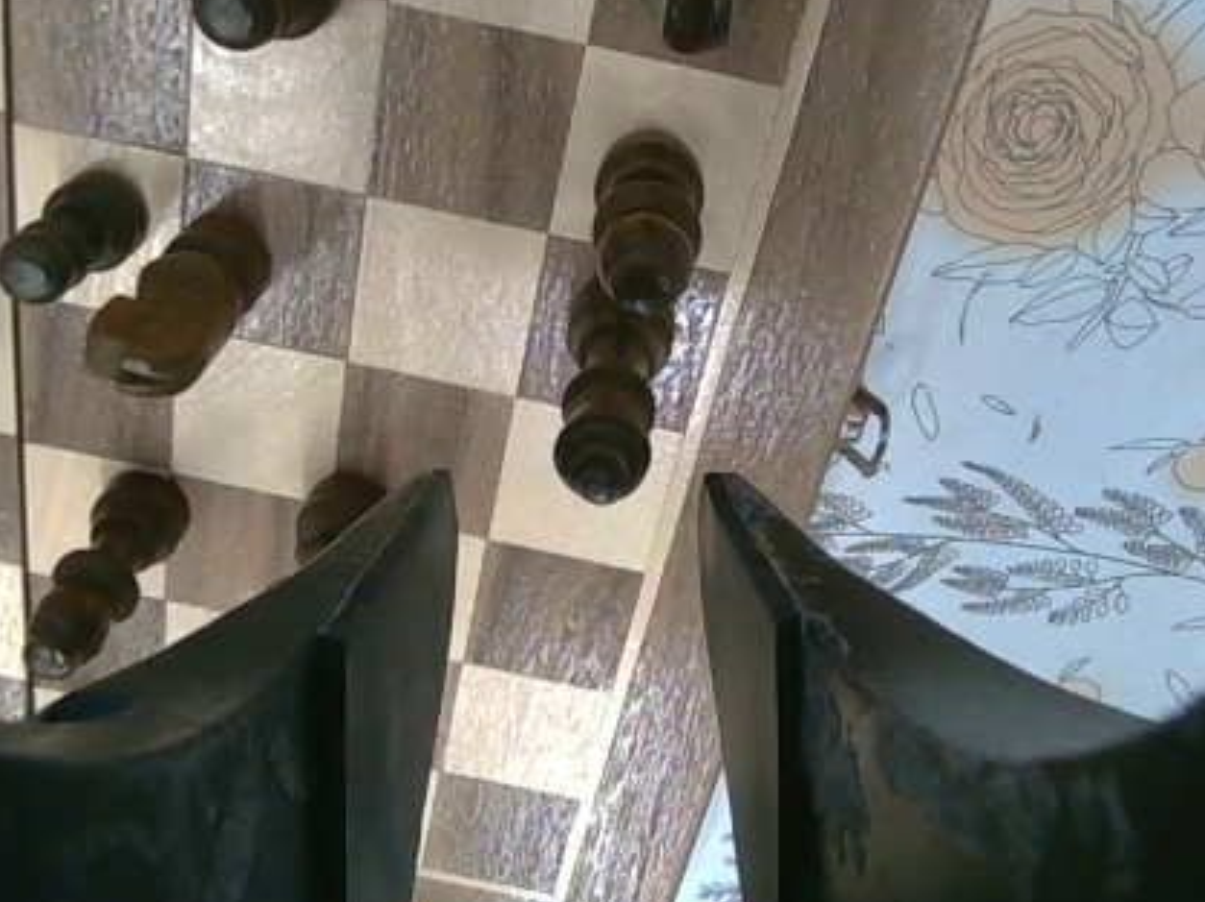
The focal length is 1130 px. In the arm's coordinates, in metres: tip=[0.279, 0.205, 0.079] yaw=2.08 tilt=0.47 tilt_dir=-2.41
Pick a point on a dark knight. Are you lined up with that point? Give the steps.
Dark knight: at (171, 304)
Spot straight below the gripper: (569, 504)
Error right in the picture ≈ -0.060 m
Error up in the picture ≈ 0.020 m
Picture right, in the arm's axes = (cos(yaw), sin(yaw)) = (cos(2.08), sin(2.08)) = (-0.487, 0.873)
Picture up, in the arm's axes = (-sin(yaw), cos(yaw)) = (-0.873, -0.487)
Move = error right · picture right + error up · picture up = -0.060 · (-0.487, 0.873) + 0.020 · (-0.873, -0.487) = (0.012, -0.062) m
New position = tip + move = (0.279, 0.205) + (0.012, -0.062) = (0.291, 0.143) m
Distance to move = √(0.012² + (-0.062)²) = 0.063 m
Lined up (within 0.02 m)? 0.063 ≥ 0.02, so no
